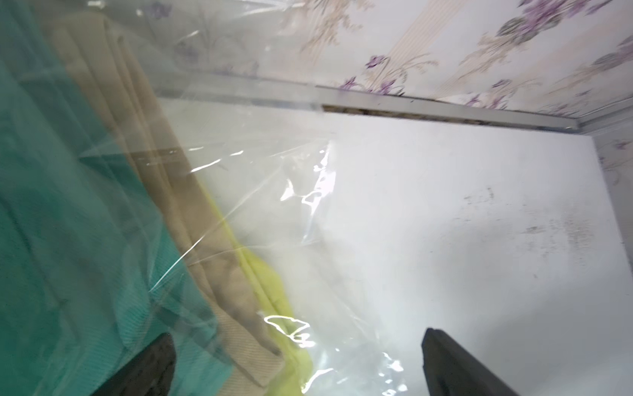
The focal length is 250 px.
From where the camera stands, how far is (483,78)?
0.362 metres

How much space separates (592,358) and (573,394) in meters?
0.075

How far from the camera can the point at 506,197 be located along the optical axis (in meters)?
0.386

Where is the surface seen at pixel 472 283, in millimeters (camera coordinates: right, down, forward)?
(192, 99, 325)

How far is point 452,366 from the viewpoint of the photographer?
3.16 inches

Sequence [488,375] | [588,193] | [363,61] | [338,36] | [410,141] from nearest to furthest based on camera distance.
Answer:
[488,375], [338,36], [363,61], [410,141], [588,193]

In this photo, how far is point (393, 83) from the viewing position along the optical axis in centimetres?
32.5

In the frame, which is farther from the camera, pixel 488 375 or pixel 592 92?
pixel 592 92

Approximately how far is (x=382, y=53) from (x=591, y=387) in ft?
1.731

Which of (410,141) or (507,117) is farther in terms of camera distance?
(507,117)

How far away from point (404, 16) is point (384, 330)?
27.7 cm

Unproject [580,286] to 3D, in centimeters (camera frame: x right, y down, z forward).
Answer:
(41.4, 13.1, 42.3)

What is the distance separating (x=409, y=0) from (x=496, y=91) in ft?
0.887

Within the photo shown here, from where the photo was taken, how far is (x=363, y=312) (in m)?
0.253

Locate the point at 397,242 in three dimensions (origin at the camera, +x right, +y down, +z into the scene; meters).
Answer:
(0.090, 0.047, 0.288)

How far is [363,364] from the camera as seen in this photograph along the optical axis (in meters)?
0.243

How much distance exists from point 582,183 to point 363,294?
505 mm

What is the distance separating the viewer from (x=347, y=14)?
0.216 m

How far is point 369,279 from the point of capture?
0.864 feet

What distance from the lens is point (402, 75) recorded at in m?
0.313

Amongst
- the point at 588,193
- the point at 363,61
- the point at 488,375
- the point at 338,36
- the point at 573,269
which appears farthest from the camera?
the point at 588,193

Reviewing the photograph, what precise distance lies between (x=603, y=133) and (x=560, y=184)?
230mm

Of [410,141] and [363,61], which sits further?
[410,141]
